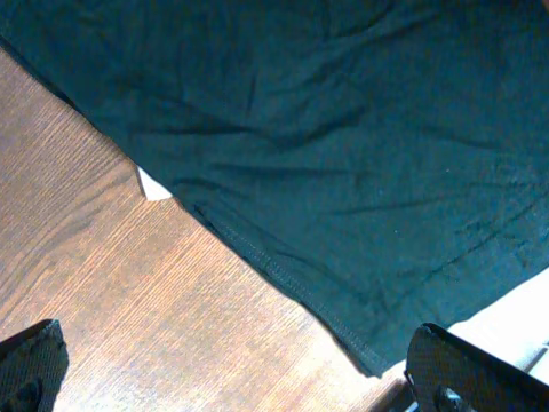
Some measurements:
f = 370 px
With respect to the gripper, is the black garment @ 368,133 located on the left or on the right? right
Tell me whether the jaws would still fall short of the black garment @ 368,133 once pushed 50 cm along their axis. (Y/N) N
